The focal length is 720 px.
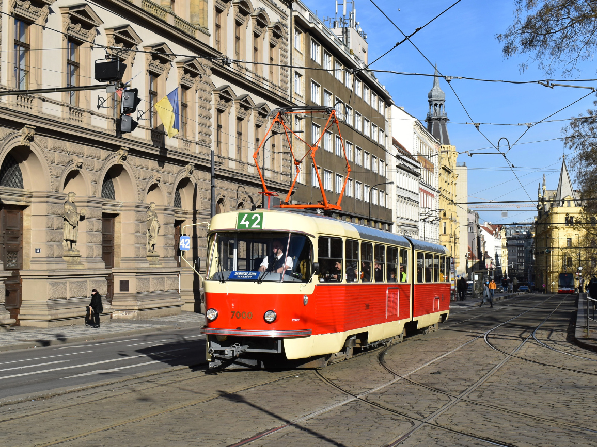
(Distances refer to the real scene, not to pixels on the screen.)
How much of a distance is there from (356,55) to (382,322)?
1960 inches

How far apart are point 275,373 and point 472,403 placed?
14.4 ft

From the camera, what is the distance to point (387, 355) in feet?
55.1

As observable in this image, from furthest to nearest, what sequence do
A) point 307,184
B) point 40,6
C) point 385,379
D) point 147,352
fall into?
point 307,184 > point 40,6 > point 147,352 > point 385,379

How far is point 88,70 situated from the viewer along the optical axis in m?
27.0

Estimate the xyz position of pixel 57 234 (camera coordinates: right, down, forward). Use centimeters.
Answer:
(-837, 39, 2504)

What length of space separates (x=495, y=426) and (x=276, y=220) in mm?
5725

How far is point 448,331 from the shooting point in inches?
961

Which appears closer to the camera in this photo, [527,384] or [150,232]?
[527,384]

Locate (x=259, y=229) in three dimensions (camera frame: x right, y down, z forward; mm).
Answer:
(-703, 112, 12993)

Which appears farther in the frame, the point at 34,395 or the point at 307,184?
the point at 307,184

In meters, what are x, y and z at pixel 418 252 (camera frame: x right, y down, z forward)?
(3.58, 0.86, 21.43)

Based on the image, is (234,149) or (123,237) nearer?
(123,237)

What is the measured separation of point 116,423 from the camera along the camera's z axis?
8657 millimetres

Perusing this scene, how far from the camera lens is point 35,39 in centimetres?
2422

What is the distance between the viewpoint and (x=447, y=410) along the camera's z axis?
9.76m

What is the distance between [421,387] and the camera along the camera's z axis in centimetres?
1177

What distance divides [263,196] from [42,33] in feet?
52.5

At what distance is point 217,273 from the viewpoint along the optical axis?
1320cm

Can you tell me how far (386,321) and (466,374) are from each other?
433cm

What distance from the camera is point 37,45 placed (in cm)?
2424

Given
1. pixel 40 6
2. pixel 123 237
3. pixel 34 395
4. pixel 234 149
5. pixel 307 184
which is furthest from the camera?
pixel 307 184

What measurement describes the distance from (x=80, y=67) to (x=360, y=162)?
122ft
